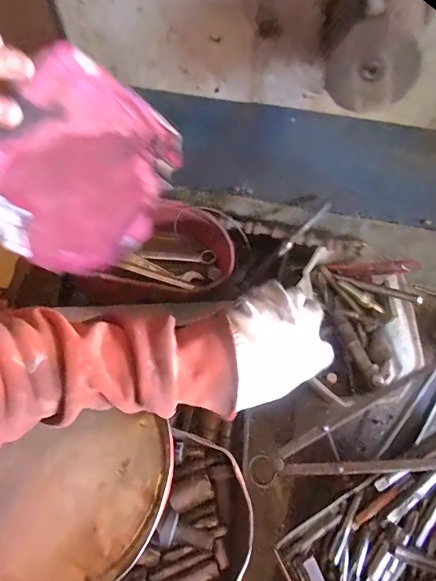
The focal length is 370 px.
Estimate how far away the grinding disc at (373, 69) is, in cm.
21.9
